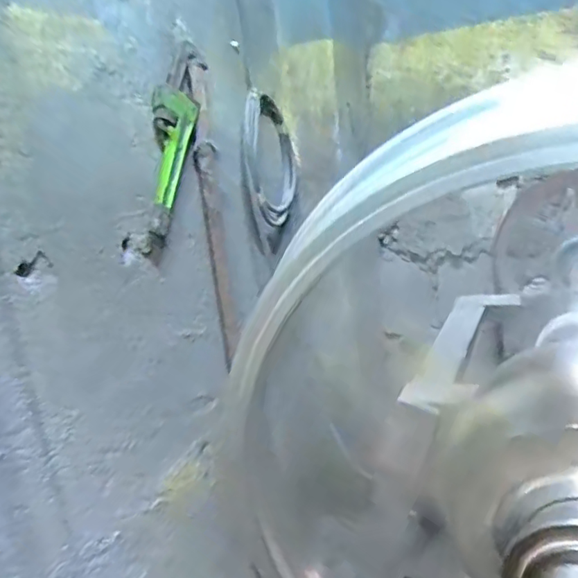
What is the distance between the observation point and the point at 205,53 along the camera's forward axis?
789 mm

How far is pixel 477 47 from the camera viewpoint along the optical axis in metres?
1.033

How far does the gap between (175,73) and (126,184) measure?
176mm

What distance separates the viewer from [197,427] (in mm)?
832

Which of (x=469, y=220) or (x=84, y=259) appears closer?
(x=84, y=259)

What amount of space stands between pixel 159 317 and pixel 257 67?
1.559 feet

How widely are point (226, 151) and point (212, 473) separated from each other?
50.8cm

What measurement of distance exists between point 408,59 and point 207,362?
27.77 inches

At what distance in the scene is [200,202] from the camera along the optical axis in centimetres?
79.8

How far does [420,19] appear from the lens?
1070 mm

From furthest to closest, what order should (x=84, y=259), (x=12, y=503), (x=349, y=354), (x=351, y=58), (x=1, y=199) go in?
(x=349, y=354) > (x=351, y=58) > (x=84, y=259) > (x=12, y=503) > (x=1, y=199)

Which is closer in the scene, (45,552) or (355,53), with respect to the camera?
(45,552)

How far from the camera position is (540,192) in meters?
0.999

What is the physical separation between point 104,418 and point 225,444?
28.1 cm

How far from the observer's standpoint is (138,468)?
2.394ft

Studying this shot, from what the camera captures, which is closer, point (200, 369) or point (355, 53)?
point (200, 369)

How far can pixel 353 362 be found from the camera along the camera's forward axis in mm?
1188

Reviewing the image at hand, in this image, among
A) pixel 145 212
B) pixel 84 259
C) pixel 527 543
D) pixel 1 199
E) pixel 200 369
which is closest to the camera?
pixel 527 543

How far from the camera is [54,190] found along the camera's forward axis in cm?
59.1

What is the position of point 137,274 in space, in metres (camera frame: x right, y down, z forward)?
(-0.197, -0.018, 0.710)

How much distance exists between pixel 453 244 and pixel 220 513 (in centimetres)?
68.4

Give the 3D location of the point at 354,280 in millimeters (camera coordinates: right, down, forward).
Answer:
(139, -18, 1163)

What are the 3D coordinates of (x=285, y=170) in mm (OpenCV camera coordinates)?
(-6, -215, 996)
